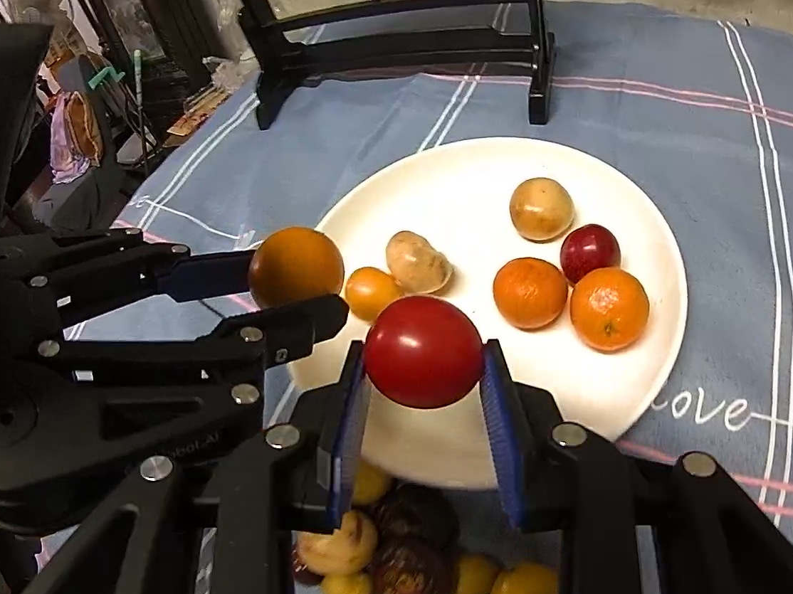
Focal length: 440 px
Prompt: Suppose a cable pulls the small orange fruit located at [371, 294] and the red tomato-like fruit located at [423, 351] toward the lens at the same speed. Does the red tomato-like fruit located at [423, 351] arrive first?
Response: yes

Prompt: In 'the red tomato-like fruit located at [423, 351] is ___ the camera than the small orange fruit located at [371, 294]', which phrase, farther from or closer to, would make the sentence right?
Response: closer to

